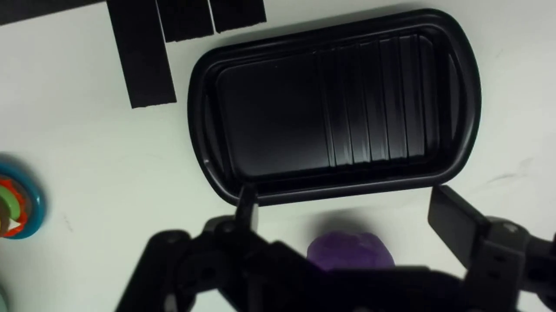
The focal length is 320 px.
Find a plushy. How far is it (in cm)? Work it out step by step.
Location: (349, 251)
Edges: (307, 251), (386, 248)
Size in the image = sqrt((386 - 307)**2 + (251 - 248)**2) = 79 px
Real size ~ 7.8 cm
Depth = focal length * real size / size in the image = 320 * 7.8 / 79 = 31.6 cm
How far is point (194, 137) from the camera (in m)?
0.305
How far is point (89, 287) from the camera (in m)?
0.397
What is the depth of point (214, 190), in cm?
32.2
